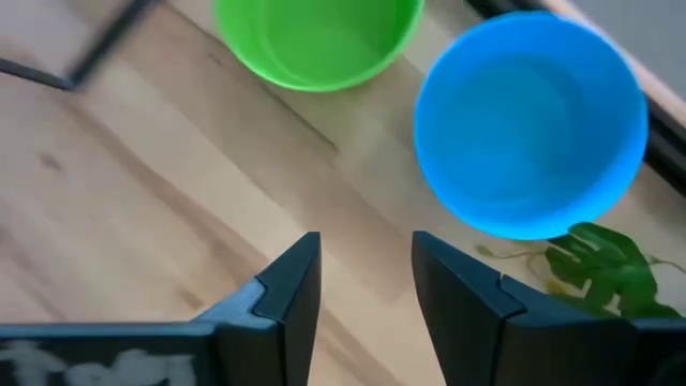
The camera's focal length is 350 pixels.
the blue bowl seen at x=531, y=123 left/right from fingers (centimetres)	right: 11.2
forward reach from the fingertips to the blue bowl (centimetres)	12.9
